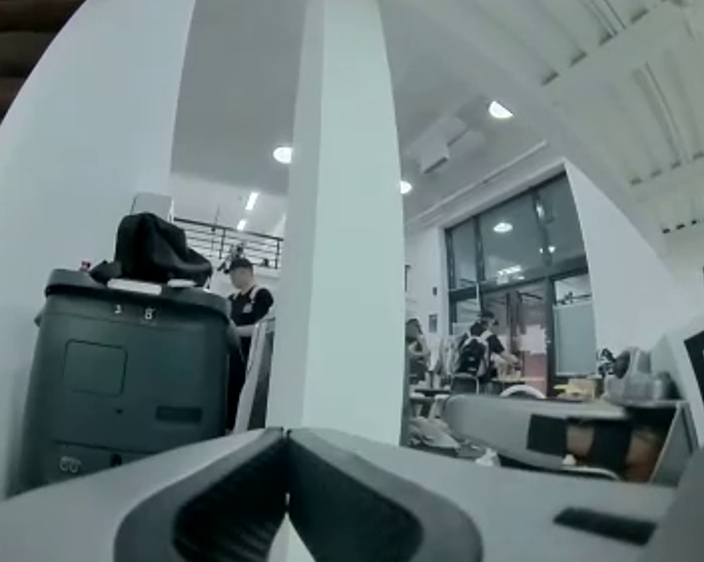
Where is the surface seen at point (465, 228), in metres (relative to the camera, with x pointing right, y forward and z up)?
(2.692, 7.040, 1.233)

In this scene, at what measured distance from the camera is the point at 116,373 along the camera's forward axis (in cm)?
55.5

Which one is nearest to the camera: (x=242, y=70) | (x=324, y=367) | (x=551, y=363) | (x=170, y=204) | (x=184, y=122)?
(x=324, y=367)

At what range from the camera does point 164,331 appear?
0.65 meters

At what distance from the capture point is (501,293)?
621.9cm

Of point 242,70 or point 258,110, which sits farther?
point 258,110

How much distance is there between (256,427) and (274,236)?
19.891ft

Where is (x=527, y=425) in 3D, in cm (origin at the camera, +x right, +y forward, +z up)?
(8.5, 12.9, -6.6)

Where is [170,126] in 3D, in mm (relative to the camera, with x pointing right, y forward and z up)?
(-1720, 2409, 1559)

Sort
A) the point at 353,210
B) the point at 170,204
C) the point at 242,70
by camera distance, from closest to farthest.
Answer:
1. the point at 353,210
2. the point at 170,204
3. the point at 242,70

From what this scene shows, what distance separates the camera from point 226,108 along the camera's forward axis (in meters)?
4.33

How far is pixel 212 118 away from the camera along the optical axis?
4.45 meters

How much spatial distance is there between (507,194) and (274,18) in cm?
521.7

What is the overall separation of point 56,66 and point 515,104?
2241 millimetres

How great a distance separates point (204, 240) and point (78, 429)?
570.8 centimetres

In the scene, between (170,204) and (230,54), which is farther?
(230,54)

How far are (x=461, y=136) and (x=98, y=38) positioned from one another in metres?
5.56

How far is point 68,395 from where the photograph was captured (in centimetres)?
48.2

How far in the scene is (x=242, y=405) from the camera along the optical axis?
1.12 m

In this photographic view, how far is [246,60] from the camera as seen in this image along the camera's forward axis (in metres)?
3.66

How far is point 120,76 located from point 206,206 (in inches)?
206.22

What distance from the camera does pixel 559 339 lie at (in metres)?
5.04

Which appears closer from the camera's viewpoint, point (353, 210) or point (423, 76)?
point (353, 210)
